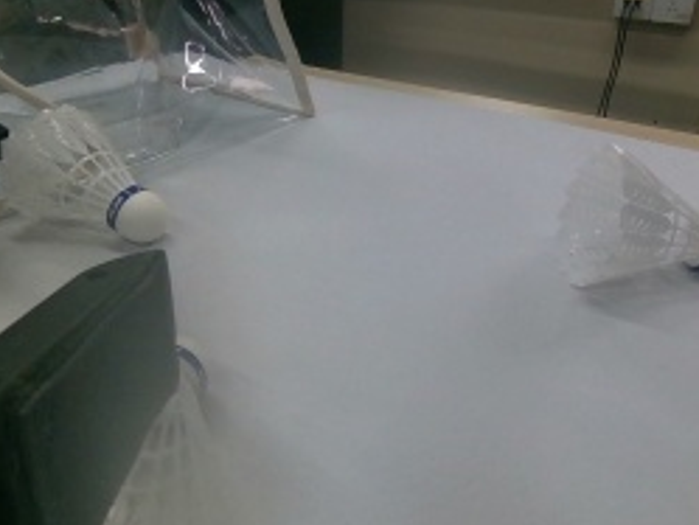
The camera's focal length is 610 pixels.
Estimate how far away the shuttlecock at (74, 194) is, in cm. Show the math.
Real size ≈ 4.5 cm
Edge pixels: (47, 218), (117, 158)
Size in the image = √((117 − 47)² + (218 − 158)²) = 92 px
Distance from the camera = focal length × real size / size in the image = 610 × 4.5 / 92 = 29.8 cm
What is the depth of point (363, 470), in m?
0.182
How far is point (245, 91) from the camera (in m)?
0.477
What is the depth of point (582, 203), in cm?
28.4
